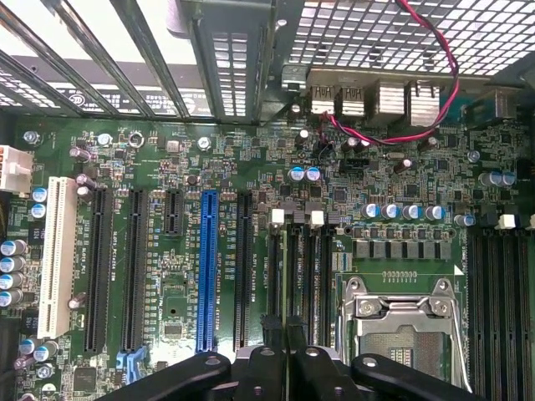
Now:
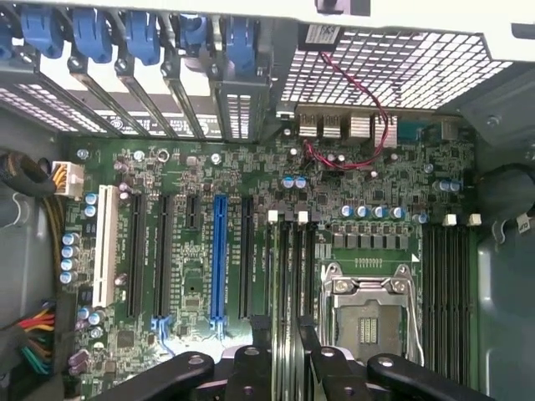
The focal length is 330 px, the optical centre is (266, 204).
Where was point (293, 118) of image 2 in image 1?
[304, 89]
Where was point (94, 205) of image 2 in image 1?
[44, 203]
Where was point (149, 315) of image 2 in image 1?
[116, 347]
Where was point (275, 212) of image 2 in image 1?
[281, 212]
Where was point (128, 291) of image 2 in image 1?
[87, 316]
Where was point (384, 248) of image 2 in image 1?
[419, 258]
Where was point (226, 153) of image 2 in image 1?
[218, 137]
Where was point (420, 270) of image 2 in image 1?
[464, 286]
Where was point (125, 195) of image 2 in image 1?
[85, 190]
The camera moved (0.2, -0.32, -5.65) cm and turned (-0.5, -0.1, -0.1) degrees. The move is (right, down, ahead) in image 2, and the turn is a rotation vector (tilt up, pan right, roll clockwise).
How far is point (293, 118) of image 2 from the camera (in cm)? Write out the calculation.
Match in image 1: (304, 89)
Lens distortion: small
With the camera's turn undone = (304, 89) rotated by (0.5, 0.1, 0.1) degrees = (305, 86)
Parallax in y = 86 − 118 = -32 px
Pixels from centre = 86 − 204 = -118 px
Depth = (focal length × move down − pixels from centre × move ahead) / parallax = (330 × (-0.32) − (-118) × (-5.65)) / (-32) = (-105.6 − 666.7) / (-32) = -772.3 / (-32) = 24.1 cm
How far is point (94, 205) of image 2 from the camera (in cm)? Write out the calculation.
Match in image 1: (44, 203)
Lens distortion: small
With the camera's turn undone = (44, 203) rotated by (0.5, 0.1, 0.1) degrees = (45, 200)
Parallax in x = 45 − 94 = -49 px
Pixels from centre = 45 − 266 = -221 px
Depth = (focal length × move right − pixels from centre × move ahead) / parallax = (330 × 0.2 − (-221) × (-5.65)) / (-49) = (66 − 1248.65) / (-49) = -1182.65 / (-49) = 24.1 cm
